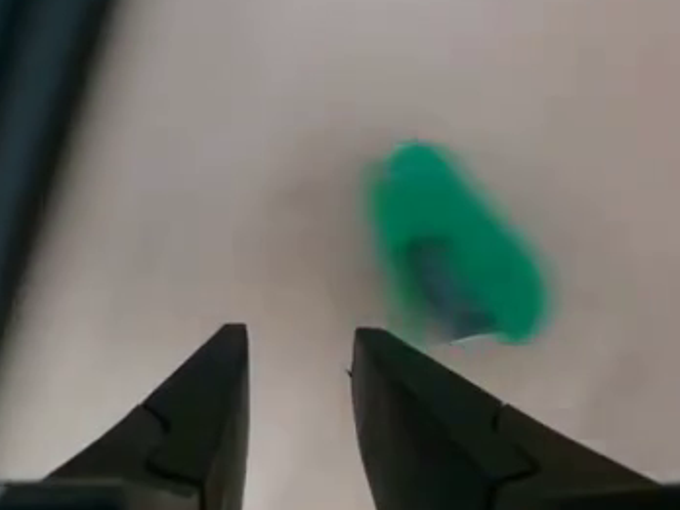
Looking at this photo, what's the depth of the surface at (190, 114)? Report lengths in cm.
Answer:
11.3
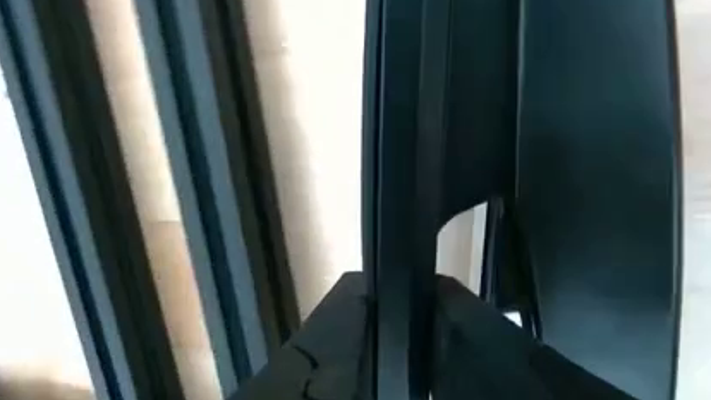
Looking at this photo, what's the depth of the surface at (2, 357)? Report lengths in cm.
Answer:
22.5
